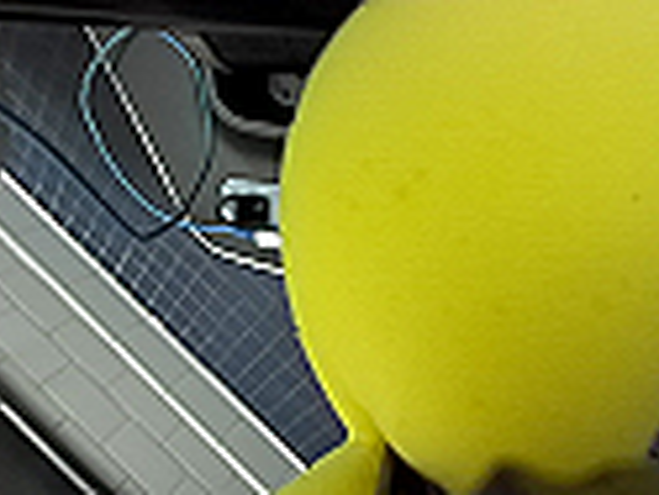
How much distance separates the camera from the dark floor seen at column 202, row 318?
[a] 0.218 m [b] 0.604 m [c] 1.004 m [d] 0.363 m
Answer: [c]
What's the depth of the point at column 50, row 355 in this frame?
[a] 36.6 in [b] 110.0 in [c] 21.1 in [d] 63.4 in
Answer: [a]
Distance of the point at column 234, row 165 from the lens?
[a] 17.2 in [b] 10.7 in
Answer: [a]
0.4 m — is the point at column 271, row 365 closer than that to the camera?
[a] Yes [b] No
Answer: [b]
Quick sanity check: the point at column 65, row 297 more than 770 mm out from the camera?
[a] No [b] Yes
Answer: [b]
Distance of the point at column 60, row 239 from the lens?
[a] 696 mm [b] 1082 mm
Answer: [b]
